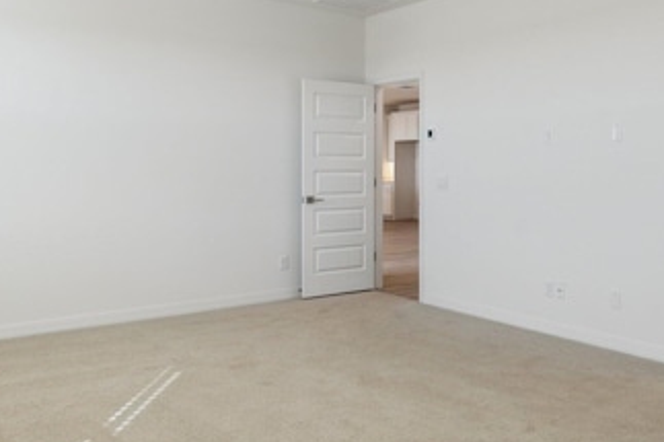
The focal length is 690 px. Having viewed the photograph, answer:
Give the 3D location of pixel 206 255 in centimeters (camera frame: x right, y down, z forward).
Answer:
(-103, 28, 629)

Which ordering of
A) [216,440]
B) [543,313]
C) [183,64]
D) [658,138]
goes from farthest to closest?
[183,64] → [543,313] → [658,138] → [216,440]

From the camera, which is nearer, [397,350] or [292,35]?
[397,350]

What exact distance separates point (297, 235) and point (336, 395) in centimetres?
294

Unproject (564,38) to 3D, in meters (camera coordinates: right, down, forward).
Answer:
(1.70, -1.34, 4.77)

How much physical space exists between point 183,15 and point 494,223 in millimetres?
3143

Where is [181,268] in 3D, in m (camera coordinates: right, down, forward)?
(-1.21, 0.37, 6.19)

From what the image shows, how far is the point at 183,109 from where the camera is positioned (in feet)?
19.9

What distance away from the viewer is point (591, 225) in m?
4.66

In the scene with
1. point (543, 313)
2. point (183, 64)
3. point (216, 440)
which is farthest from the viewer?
point (183, 64)

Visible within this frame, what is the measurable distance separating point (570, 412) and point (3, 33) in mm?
4659

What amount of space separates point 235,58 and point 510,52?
2.48 meters

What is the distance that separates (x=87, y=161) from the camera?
573cm

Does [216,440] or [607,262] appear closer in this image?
[216,440]

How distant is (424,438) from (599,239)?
213cm

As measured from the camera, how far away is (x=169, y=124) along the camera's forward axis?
19.8 ft

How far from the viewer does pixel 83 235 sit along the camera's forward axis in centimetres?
576

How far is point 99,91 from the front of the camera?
5.73m

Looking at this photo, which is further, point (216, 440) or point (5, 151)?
point (5, 151)

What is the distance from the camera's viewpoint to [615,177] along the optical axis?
443 centimetres

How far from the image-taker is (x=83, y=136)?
5.70 m

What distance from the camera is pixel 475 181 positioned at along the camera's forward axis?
571 centimetres

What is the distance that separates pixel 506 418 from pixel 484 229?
2.44 m
